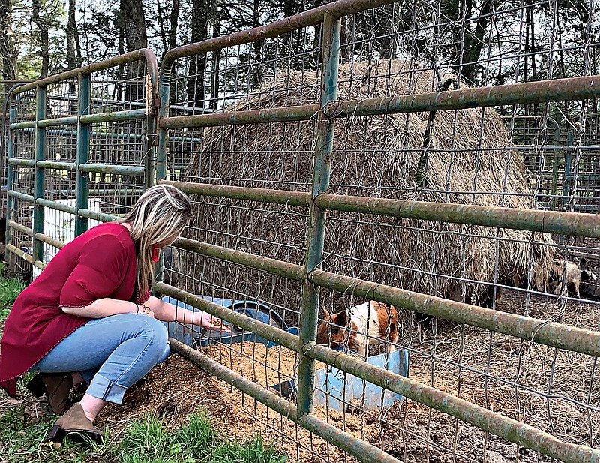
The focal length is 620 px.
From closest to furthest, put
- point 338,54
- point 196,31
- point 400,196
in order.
point 338,54
point 400,196
point 196,31

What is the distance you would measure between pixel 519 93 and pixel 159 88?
2791 millimetres

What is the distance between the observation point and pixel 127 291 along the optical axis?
3.56 m

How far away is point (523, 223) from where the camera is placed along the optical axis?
200 cm

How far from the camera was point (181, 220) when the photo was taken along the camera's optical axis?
348cm

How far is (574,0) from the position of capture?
4.57 meters

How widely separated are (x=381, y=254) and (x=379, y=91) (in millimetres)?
1491

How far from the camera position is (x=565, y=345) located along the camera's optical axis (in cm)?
187

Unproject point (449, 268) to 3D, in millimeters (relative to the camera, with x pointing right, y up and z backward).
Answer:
(1444, -355, -6027)

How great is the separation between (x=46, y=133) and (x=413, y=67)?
530 centimetres

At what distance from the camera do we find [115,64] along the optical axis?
4.75m

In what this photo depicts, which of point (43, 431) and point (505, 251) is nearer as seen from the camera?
point (43, 431)

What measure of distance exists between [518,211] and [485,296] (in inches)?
216

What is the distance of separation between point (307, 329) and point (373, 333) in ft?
7.43

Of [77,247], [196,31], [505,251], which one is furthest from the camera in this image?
[196,31]

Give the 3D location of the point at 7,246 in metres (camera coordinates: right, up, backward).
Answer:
(-3.71, -0.19, -7.90)

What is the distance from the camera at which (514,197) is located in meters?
7.07

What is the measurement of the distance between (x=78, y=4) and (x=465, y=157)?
54.7 feet

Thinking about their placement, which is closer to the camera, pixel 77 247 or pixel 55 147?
pixel 77 247

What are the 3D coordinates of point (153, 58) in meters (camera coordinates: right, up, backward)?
(-1.01, 1.19, -4.29)

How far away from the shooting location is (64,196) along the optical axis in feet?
23.8

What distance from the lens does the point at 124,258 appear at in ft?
11.2

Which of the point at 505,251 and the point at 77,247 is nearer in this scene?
the point at 77,247
